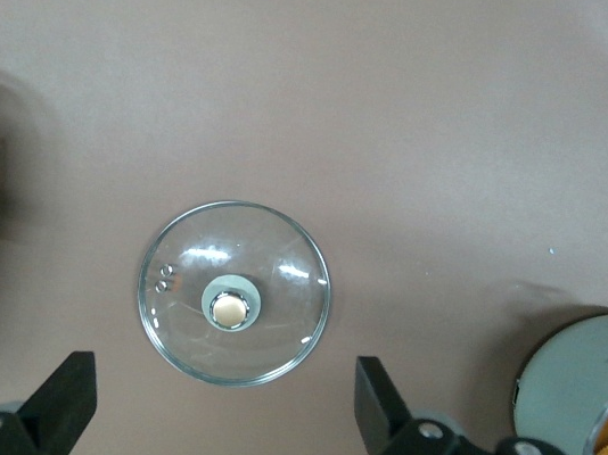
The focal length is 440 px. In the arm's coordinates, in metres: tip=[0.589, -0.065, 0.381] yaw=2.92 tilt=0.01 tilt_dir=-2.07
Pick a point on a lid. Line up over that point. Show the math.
Lid: pixel (183, 312)
Spot straight below the gripper: (245, 237)
Gap right in the picture ~ -0.081 m
Gap up in the picture ~ -0.096 m
Picture right, in the arm's axes = (cos(yaw), sin(yaw)) = (cos(2.92), sin(2.92)) = (-0.976, 0.220)
Picture up, in the arm's axes = (-sin(yaw), cos(yaw)) = (-0.220, -0.976)
Move = gap right * picture right + gap up * picture up = -0.081 * (-0.976, 0.220) + (-0.096) * (-0.220, -0.976) = (0.100, 0.076) m
New position = tip + move = (0.589, -0.065) + (0.100, 0.076) = (0.689, 0.011) m
Distance to move = sqrt(0.100**2 + 0.076**2) = 0.126 m
Lined up before the move (within 0.02 m)? 0.126 >= 0.02, so no
